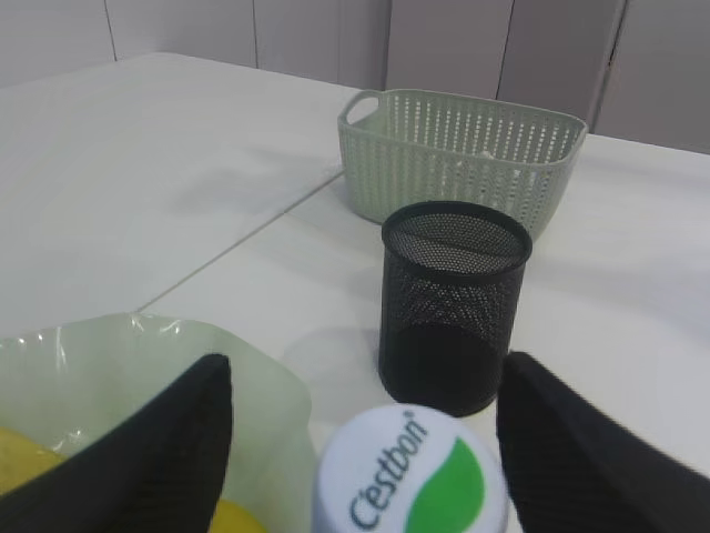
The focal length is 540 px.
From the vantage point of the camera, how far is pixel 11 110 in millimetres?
768

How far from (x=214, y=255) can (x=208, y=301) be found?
64 mm

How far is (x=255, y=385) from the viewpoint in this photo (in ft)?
0.915

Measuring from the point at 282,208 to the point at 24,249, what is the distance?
0.742ft

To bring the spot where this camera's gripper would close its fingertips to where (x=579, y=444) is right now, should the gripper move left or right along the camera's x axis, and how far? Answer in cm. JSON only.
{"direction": "right", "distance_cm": 3.1}

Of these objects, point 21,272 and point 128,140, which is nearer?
point 21,272

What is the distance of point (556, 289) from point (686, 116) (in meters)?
1.483

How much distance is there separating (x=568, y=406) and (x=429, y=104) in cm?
52.6

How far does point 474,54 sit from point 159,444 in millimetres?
1865

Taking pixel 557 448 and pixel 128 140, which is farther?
pixel 128 140

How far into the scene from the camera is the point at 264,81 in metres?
0.941

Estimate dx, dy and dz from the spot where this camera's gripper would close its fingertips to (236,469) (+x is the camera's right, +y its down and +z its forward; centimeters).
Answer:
(-6.2, 7.8, 15.4)

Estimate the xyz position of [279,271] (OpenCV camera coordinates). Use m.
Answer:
(-0.064, 0.019, 0.453)

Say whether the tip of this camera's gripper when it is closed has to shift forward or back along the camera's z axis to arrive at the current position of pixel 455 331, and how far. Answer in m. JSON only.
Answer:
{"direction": "forward", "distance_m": 0.176}

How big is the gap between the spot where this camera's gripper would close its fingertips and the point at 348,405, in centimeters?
22.2

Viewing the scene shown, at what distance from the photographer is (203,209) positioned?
0.540 metres

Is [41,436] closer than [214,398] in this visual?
No

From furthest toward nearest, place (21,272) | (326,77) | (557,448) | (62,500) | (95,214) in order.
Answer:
(326,77), (95,214), (21,272), (557,448), (62,500)

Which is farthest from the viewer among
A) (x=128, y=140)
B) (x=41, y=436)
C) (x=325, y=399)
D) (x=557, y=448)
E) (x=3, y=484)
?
(x=128, y=140)

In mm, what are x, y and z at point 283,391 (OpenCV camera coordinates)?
(-36, 71, 272)

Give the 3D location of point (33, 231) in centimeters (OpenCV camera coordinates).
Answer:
(-29.0, -1.5, 49.6)

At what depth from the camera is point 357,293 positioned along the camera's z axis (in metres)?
0.430

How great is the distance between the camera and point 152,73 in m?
0.953

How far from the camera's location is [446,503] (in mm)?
86

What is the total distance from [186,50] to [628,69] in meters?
1.263

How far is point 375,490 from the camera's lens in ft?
0.286

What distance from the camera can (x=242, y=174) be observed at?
61.3 cm
